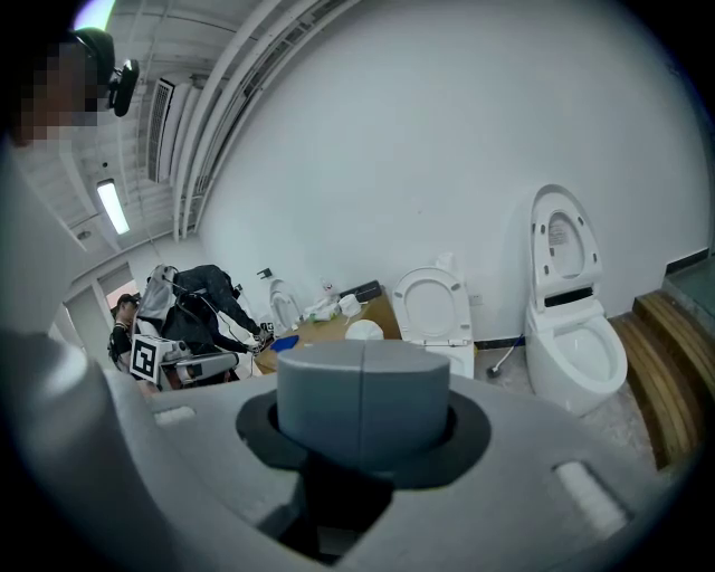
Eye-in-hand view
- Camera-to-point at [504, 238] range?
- The camera is separated from the point at [504, 238] by 73.7 centimeters.
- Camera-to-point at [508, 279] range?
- The camera is separated from the point at [508, 279] by 80.3 centimeters.
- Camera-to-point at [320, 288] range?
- The camera is separated from the point at [320, 288] by 155.8 centimeters.
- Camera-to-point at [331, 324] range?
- The camera is separated from the point at [331, 324] by 100.1 centimeters.
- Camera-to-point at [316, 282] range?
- The camera is separated from the point at [316, 282] by 154.4 centimeters.
